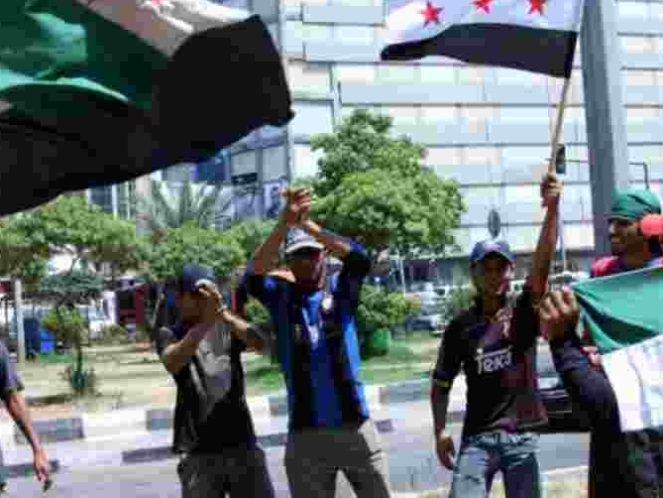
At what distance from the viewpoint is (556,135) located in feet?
15.7

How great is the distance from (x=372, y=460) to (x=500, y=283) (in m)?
1.07

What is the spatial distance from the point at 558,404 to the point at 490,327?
5734mm

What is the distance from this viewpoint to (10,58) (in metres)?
4.37

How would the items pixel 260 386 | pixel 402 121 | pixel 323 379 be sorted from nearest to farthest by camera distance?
pixel 323 379
pixel 260 386
pixel 402 121

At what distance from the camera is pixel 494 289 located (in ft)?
18.4

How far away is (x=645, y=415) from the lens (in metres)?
3.56

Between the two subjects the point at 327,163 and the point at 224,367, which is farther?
the point at 327,163

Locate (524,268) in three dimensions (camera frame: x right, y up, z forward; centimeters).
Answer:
(1082, -108, 6728)

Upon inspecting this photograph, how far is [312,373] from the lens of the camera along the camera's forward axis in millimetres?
5833

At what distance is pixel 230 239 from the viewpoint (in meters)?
40.8

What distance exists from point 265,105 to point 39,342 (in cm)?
3913

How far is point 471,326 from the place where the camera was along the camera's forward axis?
5639mm

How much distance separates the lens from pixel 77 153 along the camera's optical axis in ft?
15.8

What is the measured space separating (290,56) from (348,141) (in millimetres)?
30348

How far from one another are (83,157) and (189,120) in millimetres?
453

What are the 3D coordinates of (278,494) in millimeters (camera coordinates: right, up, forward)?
(-467, -2178, 10661)

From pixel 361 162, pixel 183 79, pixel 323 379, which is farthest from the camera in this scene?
pixel 361 162

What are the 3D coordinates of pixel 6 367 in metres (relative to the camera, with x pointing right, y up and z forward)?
(-1.64, -0.60, 6.10)

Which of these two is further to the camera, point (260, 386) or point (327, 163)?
point (327, 163)

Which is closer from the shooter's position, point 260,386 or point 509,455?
point 509,455

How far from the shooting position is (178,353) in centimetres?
598

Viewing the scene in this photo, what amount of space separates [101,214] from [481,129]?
127 feet
